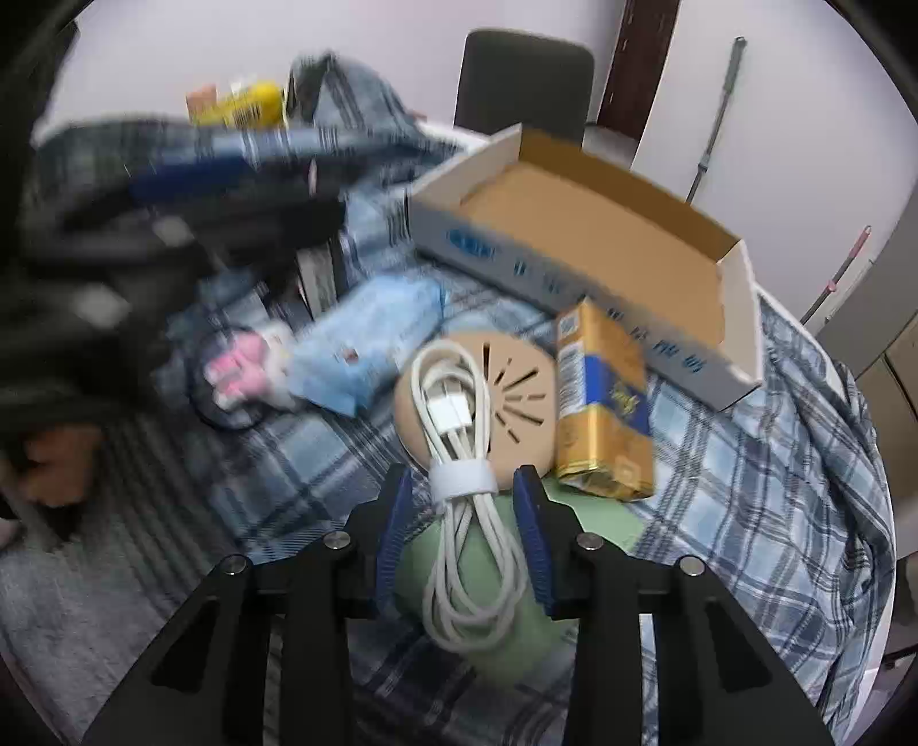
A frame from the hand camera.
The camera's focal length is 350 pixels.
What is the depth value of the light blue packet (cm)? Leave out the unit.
13.8
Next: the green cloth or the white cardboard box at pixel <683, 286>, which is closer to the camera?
green cloth
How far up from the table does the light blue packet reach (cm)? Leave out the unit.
3.4
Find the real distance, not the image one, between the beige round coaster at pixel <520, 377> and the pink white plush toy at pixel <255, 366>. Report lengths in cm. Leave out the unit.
12.4
